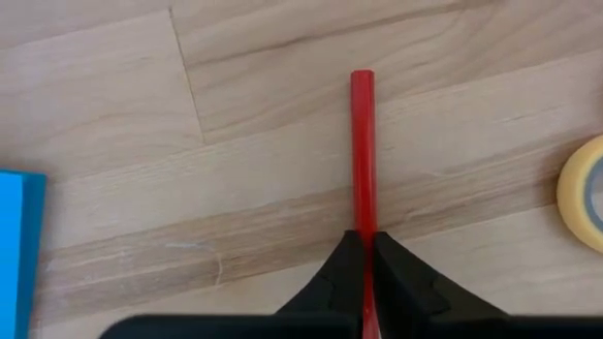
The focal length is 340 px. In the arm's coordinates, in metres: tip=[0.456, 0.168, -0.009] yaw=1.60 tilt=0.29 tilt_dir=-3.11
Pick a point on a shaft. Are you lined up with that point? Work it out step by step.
Shaft: at (362, 234)
Spot straight below the gripper: (364, 244)
Offset right in the image ~ -0.002 m
Offset up in the image ~ 0.004 m
Image right, in the arm's axes = (cos(yaw), sin(yaw)) = (cos(1.60), sin(1.60)) = (-0.029, 1.000)
Image up, in the arm's axes = (-sin(yaw), cos(yaw)) = (-1.000, -0.029)
Move = offset right * image right + offset up * image up = -0.002 * (-0.029, 1.000) + 0.004 * (-1.000, -0.029) = (-0.004, -0.002) m
New position = tip + move = (0.456, 0.168) + (-0.004, -0.002) = (0.452, 0.166) m
Distance to move = sqrt((-0.004)**2 + (-0.002)**2) = 0.004 m
Lined up (within 0.02 m)? 0.004 < 0.02, so yes
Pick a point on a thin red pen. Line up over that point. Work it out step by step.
Thin red pen: at (362, 155)
Spot straight below the gripper: (364, 244)
Offset right in the image ~ -0.002 m
Offset up in the image ~ 0.029 m
Image right, in the arm's axes = (cos(yaw), sin(yaw)) = (cos(1.60), sin(1.60)) = (-0.029, 1.000)
Image up, in the arm's axes = (-sin(yaw), cos(yaw)) = (-1.000, -0.029)
Move = offset right * image right + offset up * image up = -0.002 * (-0.029, 1.000) + 0.029 * (-1.000, -0.029) = (-0.029, -0.003) m
New position = tip + move = (0.456, 0.168) + (-0.029, -0.003) = (0.427, 0.165) m
Distance to move = sqrt((-0.029)**2 + (-0.003)**2) = 0.029 m
Already lined up (within 0.02 m)? 0.029 >= 0.02, so no
